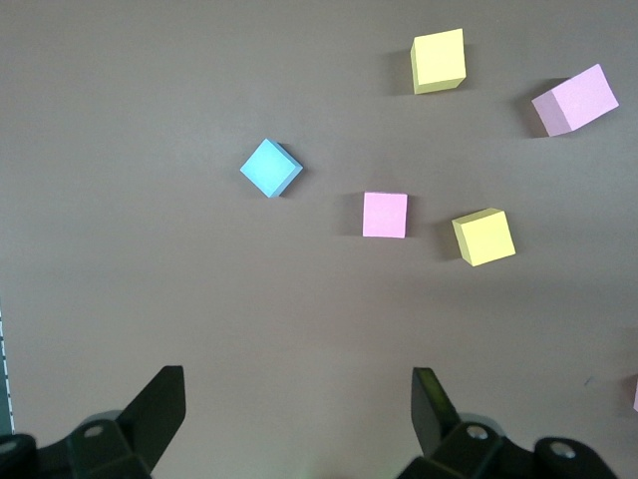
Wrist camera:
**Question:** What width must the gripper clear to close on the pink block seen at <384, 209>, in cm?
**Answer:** 6.0

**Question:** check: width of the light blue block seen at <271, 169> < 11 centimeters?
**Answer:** yes

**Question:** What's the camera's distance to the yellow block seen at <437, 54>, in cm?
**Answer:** 49.9

